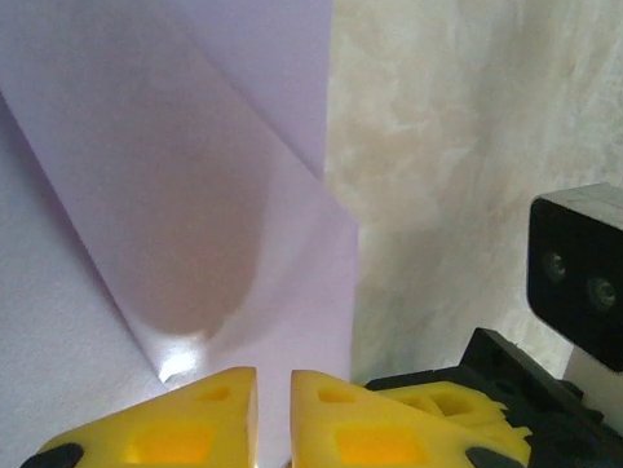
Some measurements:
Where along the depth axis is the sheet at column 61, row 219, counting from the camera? 7.3 cm
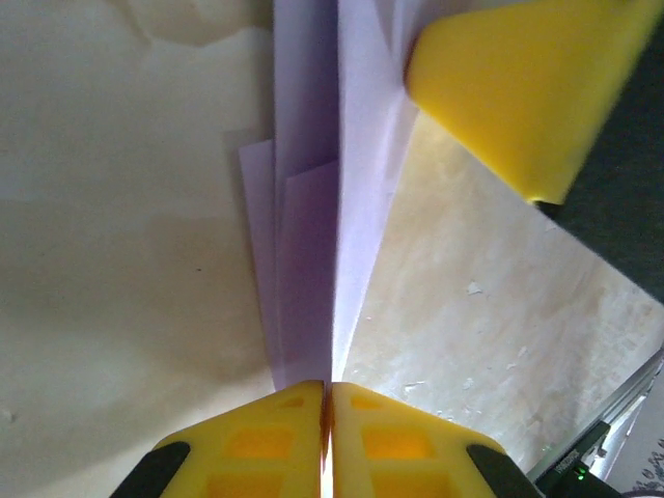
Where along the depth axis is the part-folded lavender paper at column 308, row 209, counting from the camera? 8.9 cm
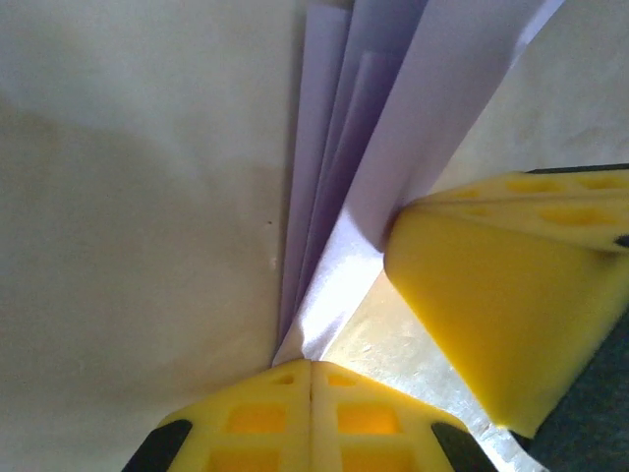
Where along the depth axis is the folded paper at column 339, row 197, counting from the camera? 7.6 cm
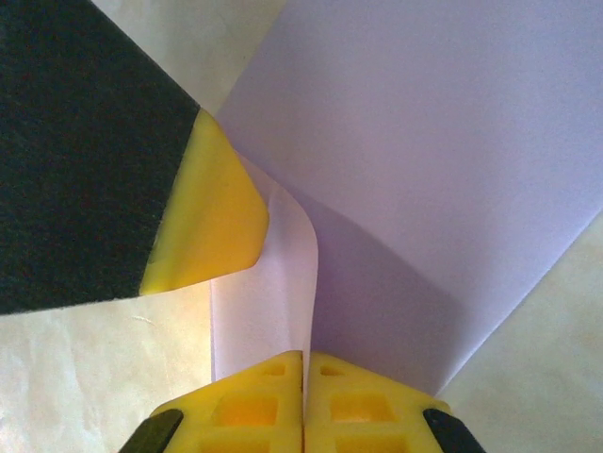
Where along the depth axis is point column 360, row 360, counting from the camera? 9.0 cm
